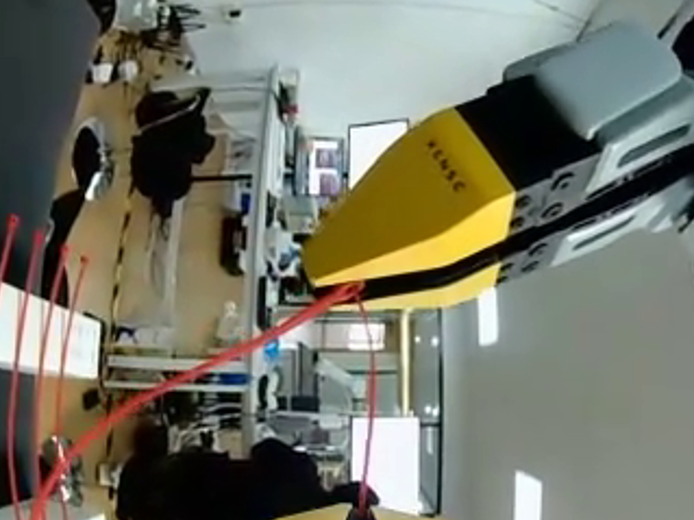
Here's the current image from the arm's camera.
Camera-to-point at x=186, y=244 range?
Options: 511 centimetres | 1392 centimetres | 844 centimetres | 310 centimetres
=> 310 centimetres
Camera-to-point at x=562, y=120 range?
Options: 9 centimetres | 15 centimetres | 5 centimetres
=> 9 centimetres
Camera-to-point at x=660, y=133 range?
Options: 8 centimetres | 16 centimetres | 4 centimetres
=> 8 centimetres
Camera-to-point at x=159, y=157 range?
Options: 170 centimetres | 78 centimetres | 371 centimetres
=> 170 centimetres
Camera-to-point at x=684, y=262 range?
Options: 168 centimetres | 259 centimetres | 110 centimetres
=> 168 centimetres
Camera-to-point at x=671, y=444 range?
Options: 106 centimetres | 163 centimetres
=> 163 centimetres
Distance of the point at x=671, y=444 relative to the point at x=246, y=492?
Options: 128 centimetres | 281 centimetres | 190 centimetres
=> 190 centimetres
